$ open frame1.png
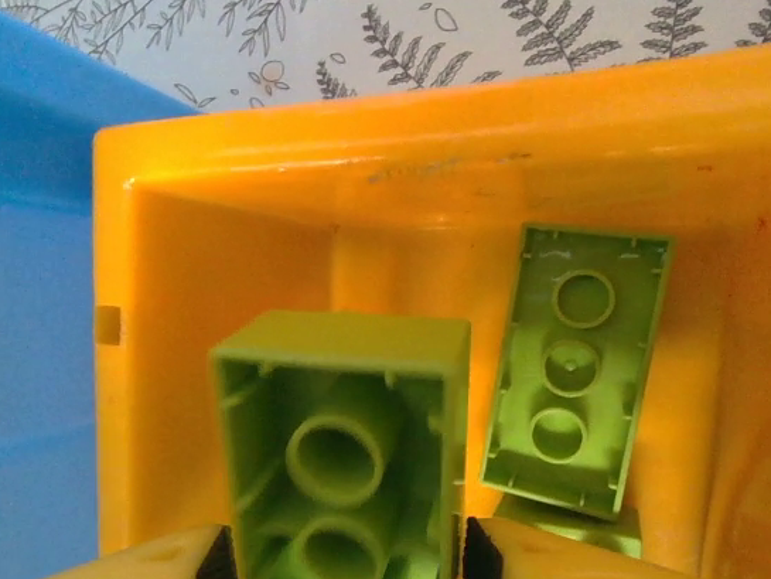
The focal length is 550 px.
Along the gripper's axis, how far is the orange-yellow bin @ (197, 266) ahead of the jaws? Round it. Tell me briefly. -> 3 cm forward.
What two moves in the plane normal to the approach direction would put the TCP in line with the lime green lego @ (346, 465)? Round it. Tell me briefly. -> Correction is 0 cm to the left and 2 cm up.
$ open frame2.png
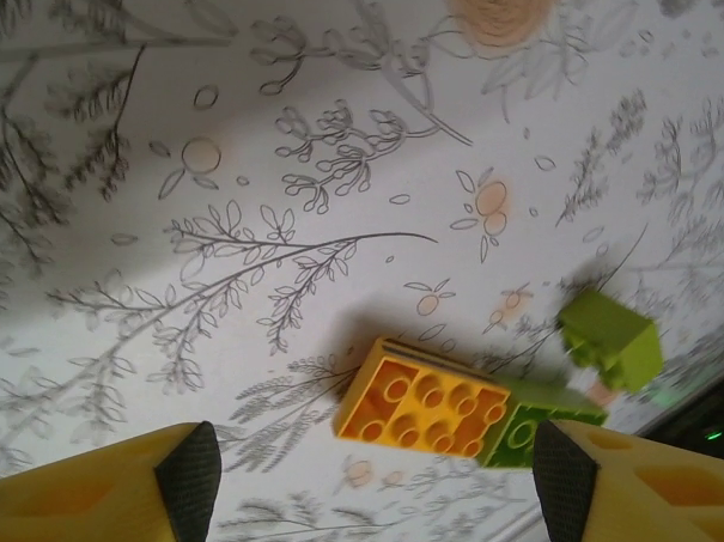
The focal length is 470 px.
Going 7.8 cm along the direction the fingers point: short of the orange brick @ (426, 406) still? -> No.
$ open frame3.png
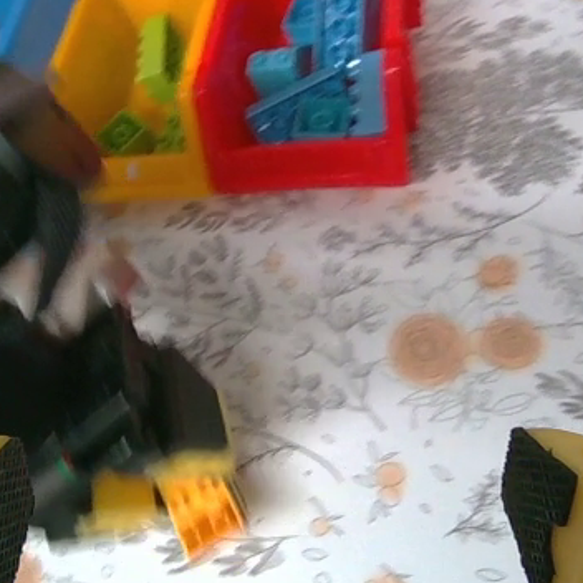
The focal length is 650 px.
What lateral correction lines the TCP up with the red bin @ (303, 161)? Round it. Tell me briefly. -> Around 3 cm to the right.
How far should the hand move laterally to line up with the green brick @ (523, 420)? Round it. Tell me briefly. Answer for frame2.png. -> It comes to 6 cm to the right.
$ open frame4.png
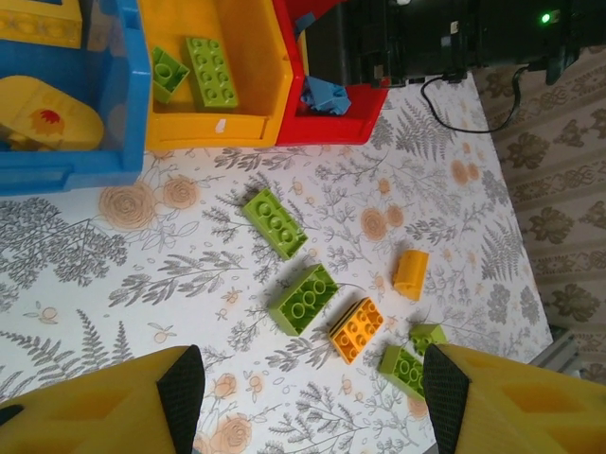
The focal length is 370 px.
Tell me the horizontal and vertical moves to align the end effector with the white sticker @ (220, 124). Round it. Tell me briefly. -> Move 7 cm to the left and 2 cm up.
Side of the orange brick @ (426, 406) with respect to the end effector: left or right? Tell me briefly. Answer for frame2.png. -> Right, judging by the image.
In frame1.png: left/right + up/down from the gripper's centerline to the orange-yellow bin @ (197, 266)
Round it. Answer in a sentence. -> 3 cm to the left and 4 cm up should do it.
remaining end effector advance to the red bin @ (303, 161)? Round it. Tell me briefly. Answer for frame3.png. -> About 28 cm, forward only.
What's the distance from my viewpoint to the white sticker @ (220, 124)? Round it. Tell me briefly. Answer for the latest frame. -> I'd estimate 29 cm.
